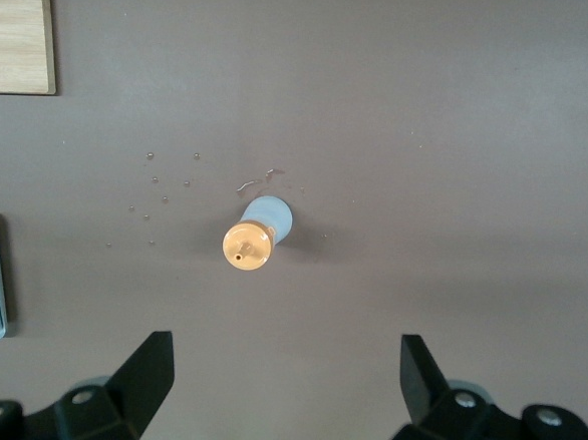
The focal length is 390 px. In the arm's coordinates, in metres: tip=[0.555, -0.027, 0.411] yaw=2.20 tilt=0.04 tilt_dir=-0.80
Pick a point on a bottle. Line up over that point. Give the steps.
Bottle: at (255, 232)
Where the gripper would land: (318, 207)
Error right in the image ≈ -0.063 m
Error up in the image ≈ -0.005 m
Image right, in the arm's axes = (cos(yaw), sin(yaw)) = (cos(2.20), sin(2.20)) = (-0.589, 0.808)
Image up, in the arm's axes = (-sin(yaw), cos(yaw)) = (-0.808, -0.589)
Move = error right * image right + error up * image up = -0.063 * (-0.589, 0.808) + (-0.005) * (-0.808, -0.589) = (0.041, -0.048) m
Goal = tip + move = (0.555, -0.027) + (0.041, -0.048) = (0.596, -0.075) m
Length of the move = sqrt(0.041^2 + (-0.048)^2) = 0.063 m
Lined up already (within 0.02 m)? 0.063 >= 0.02, so no
